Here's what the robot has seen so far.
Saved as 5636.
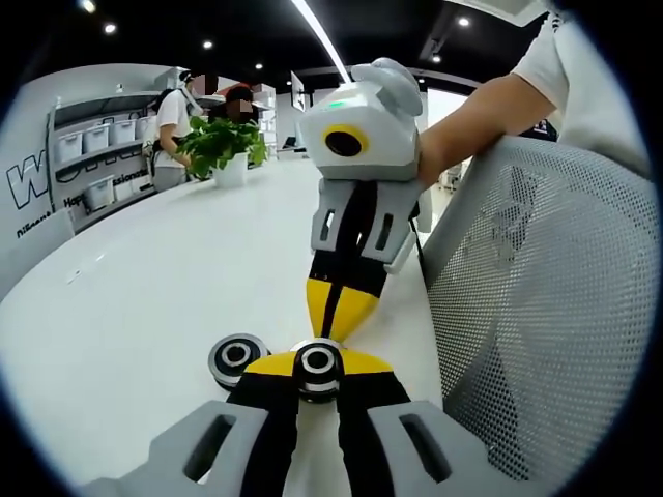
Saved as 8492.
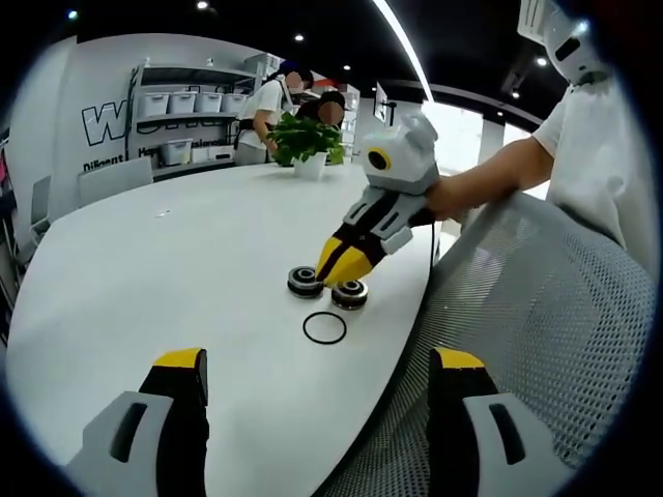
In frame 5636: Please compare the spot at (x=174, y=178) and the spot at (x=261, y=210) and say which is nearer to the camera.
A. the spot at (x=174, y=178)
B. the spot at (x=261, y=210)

B. the spot at (x=261, y=210)

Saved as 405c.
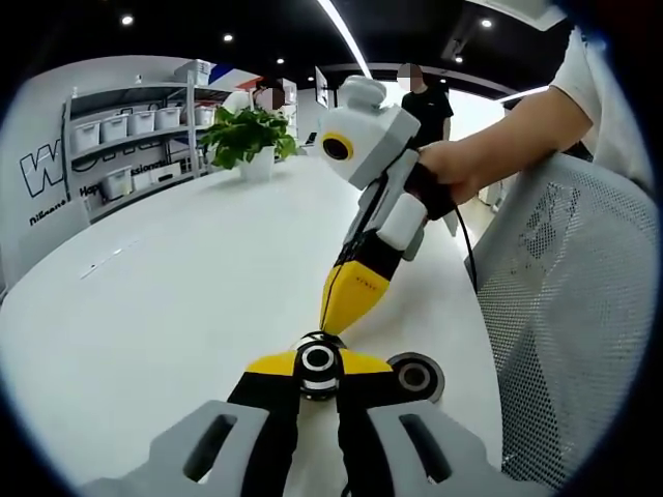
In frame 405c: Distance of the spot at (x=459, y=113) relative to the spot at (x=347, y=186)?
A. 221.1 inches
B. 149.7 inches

A. 221.1 inches

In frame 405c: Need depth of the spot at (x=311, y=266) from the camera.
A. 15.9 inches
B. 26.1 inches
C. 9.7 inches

C. 9.7 inches

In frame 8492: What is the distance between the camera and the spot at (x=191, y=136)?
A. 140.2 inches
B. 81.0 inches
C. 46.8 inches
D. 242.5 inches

B. 81.0 inches

